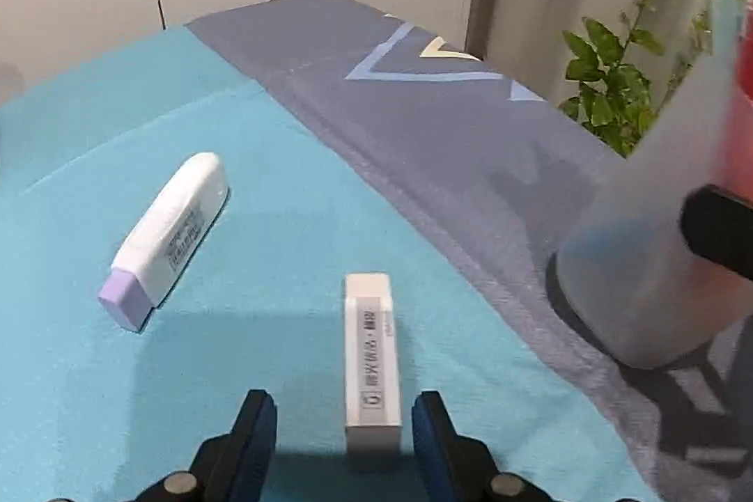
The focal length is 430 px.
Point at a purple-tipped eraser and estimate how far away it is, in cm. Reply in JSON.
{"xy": [171, 238], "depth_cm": 14.3}
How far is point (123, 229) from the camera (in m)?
0.168
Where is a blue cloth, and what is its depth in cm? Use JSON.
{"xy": [35, 398], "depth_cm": 12.3}
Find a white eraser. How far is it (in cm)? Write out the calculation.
Pixel: (373, 370)
Opposite edges: (344, 363), (397, 362)
Apparent size = sqrt((397 - 344)^2 + (363 - 362)^2) = 53 px
Actual size: about 1.6 cm
Depth = focal length * actual size / apparent size = 430 * 1.6 / 53 = 13.0 cm
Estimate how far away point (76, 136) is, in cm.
21.4
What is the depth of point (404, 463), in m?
0.116
